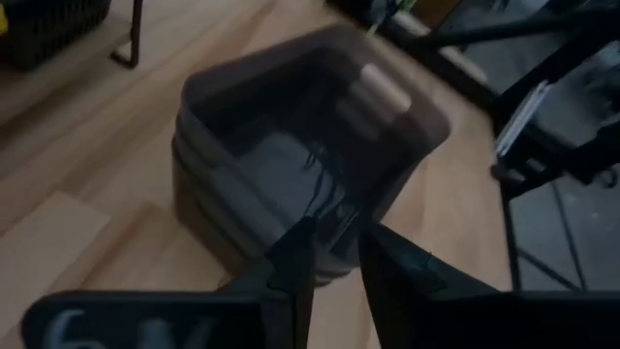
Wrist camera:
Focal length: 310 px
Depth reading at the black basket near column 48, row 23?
19.7 cm
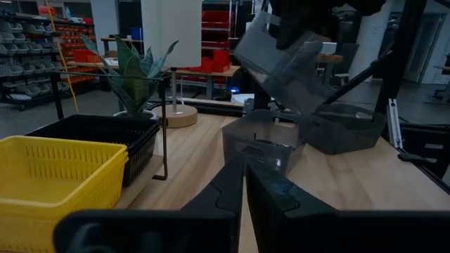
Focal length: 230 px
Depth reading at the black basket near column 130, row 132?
38.7 cm
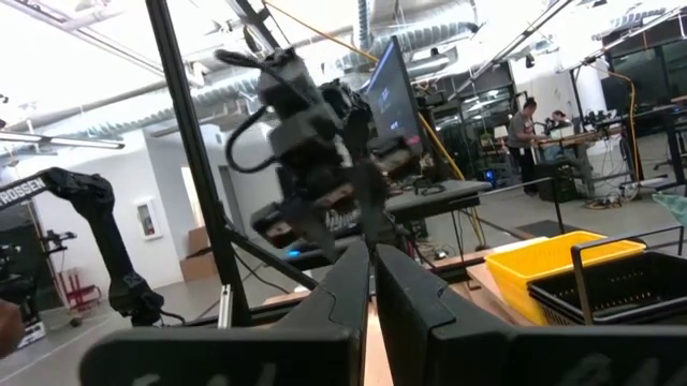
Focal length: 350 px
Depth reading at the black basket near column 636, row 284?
40.0 cm
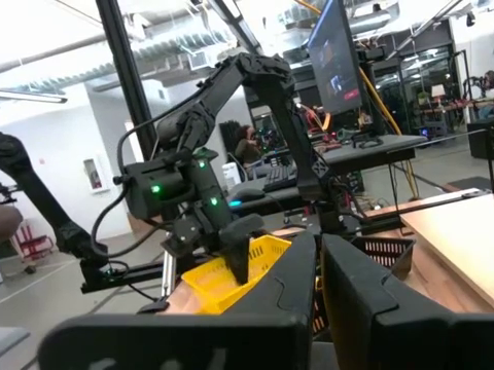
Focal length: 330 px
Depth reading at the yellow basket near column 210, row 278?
51.3 cm
